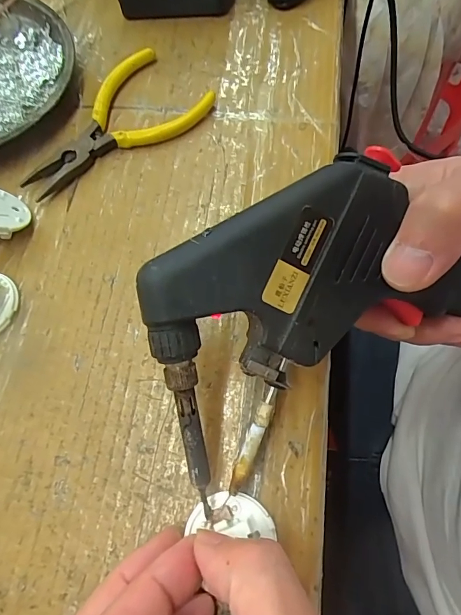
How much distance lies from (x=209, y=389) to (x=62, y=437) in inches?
2.92

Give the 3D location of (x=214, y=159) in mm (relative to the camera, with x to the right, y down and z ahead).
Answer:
(-9, -89, 244)

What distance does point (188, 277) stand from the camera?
0.146m

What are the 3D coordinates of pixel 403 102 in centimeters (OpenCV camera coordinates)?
(28.0, -33.2, 65.5)

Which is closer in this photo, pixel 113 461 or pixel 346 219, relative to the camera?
pixel 346 219

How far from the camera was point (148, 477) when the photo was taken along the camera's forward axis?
0.186 metres

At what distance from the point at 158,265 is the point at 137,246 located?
0.291 feet

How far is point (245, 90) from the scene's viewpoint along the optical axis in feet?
0.854

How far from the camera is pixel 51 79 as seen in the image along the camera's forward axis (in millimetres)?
271

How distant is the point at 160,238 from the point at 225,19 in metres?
0.174

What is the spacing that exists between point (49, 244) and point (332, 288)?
164mm

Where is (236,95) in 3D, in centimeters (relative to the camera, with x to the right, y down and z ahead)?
(0.4, -13.6, 25.9)

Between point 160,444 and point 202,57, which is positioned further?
point 202,57

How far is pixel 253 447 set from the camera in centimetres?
16.7

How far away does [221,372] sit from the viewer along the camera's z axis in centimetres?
20.1

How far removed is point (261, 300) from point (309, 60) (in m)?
0.197

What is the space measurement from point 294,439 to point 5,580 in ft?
0.457

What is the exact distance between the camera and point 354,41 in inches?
21.88

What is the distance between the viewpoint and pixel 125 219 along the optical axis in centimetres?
23.4

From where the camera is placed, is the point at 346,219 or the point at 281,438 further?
the point at 281,438

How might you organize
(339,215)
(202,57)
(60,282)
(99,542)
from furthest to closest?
(202,57) → (60,282) → (99,542) → (339,215)

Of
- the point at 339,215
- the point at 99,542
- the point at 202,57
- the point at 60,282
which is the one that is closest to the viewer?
the point at 339,215

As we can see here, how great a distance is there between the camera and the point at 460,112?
3.338ft
